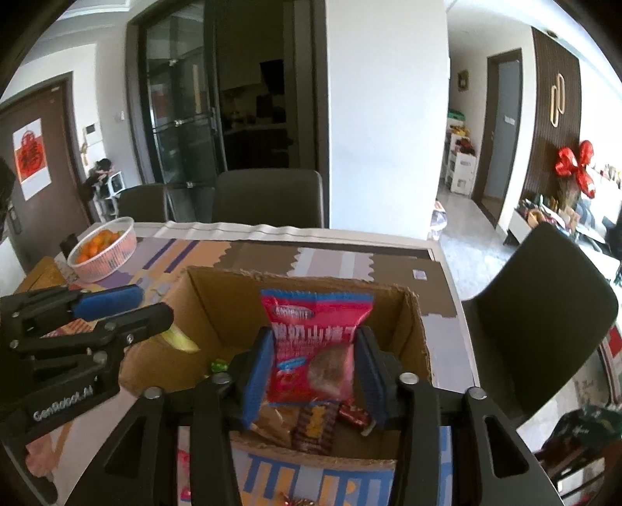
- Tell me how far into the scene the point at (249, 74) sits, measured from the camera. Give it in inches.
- That's 72.3 in.
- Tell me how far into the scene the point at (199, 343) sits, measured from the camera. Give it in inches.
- That's 9.6 in.
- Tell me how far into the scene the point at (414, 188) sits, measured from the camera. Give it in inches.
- That's 47.9 in.
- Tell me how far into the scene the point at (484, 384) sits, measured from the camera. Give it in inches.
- That's 16.8 in.
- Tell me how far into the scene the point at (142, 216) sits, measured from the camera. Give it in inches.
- That's 28.1 in.
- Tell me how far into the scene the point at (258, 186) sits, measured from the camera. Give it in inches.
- That's 25.7 in.
